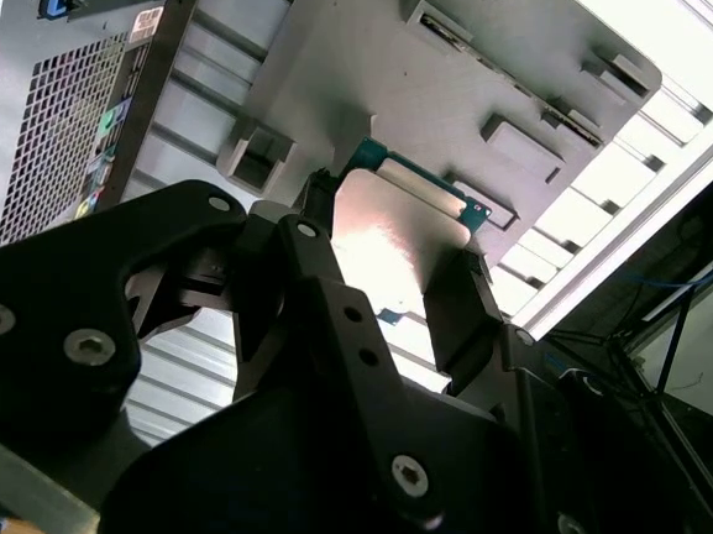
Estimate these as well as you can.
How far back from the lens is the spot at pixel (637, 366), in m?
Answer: about 1.288 meters
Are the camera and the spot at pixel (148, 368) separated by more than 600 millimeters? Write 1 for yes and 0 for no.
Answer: 0
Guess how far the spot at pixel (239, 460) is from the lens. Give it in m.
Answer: about 0.063 meters
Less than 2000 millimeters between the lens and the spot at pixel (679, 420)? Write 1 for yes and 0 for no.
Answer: 1
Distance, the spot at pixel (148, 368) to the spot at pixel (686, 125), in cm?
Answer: about 46.9 centimeters
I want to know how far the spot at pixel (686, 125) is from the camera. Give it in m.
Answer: about 0.325 meters
